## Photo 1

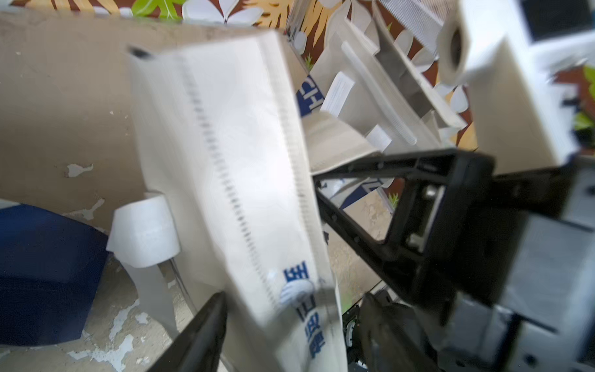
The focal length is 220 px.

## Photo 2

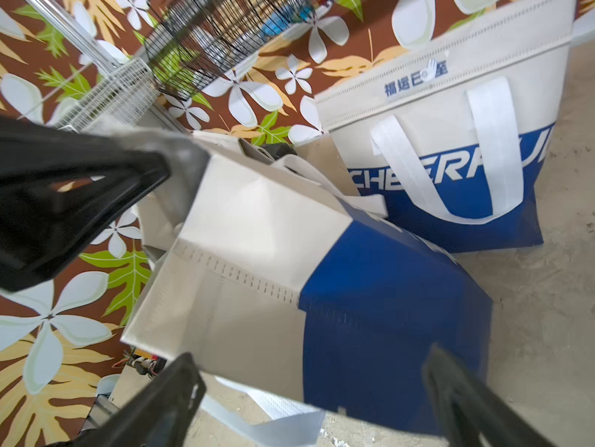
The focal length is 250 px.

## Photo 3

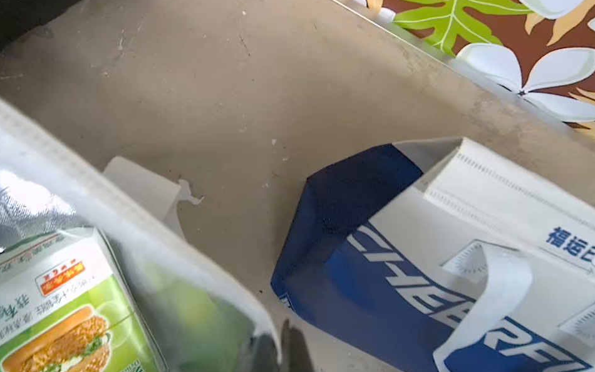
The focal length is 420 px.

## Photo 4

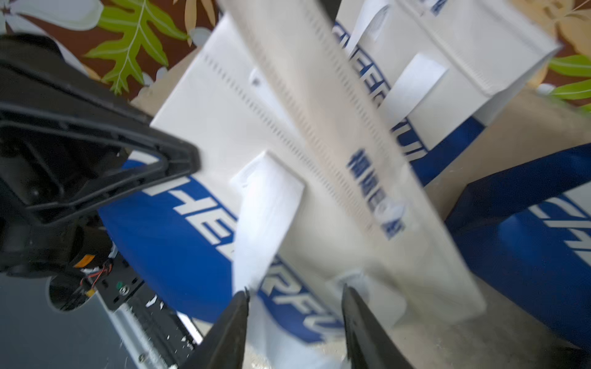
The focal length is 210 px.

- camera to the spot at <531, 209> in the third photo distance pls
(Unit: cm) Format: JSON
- {"estimate_cm": 21.9}
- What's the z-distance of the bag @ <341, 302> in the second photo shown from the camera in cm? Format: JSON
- {"estimate_cm": 15.6}
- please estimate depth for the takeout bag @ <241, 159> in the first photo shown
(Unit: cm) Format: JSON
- {"estimate_cm": 7.1}
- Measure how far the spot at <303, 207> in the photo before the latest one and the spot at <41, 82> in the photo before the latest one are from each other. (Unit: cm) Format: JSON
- {"estimate_cm": 28.5}
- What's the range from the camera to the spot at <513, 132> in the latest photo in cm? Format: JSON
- {"estimate_cm": 38.6}
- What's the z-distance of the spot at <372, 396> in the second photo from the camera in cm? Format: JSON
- {"estimate_cm": 14.8}
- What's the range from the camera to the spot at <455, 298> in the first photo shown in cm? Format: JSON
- {"estimate_cm": 6.9}
